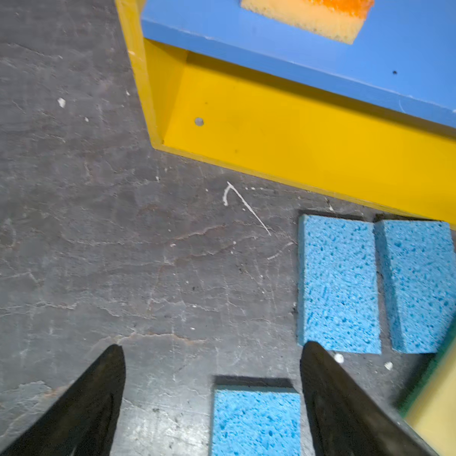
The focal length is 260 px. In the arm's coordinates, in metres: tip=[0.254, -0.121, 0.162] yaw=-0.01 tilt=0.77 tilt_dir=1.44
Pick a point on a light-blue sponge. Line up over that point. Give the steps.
Light-blue sponge: at (256, 421)
Where the gripper would land: (193, 325)
Offset right in the image ~ 0.054 m
Offset up in the image ~ -0.070 m
Image right, in the arm's axes = (cos(yaw), sin(yaw)) = (cos(-0.01), sin(-0.01)) = (1.000, -0.010)
Image up, in the arm's axes = (-sin(yaw), cos(yaw)) = (0.010, 1.000)
Move = offset right * image right + offset up * image up = 0.054 * (1.000, -0.010) + (-0.070) * (0.010, 1.000) = (0.053, -0.071) m
Goal = tip + move = (0.254, -0.121) + (0.053, -0.071) = (0.307, -0.192) m
Length of the move = sqrt(0.053**2 + (-0.071)**2) = 0.089 m
Lined up before moving (within 0.02 m)? 0.089 >= 0.02, so no
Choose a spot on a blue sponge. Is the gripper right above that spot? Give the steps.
Blue sponge: at (337, 290)
Where the gripper would land: (193, 325)
Offset right in the image ~ 0.138 m
Offset up in the image ~ 0.028 m
Image right, in the arm's axes = (cos(yaw), sin(yaw)) = (cos(-0.01), sin(-0.01)) = (1.000, -0.010)
Image up, in the arm's axes = (-sin(yaw), cos(yaw)) = (0.010, 1.000)
Move = offset right * image right + offset up * image up = 0.138 * (1.000, -0.010) + 0.028 * (0.010, 1.000) = (0.138, 0.027) m
Goal = tip + move = (0.254, -0.121) + (0.138, 0.027) = (0.392, -0.094) m
Length of the move = sqrt(0.138**2 + 0.027**2) = 0.141 m
Lined up (within 0.02 m)? 0.141 >= 0.02, so no
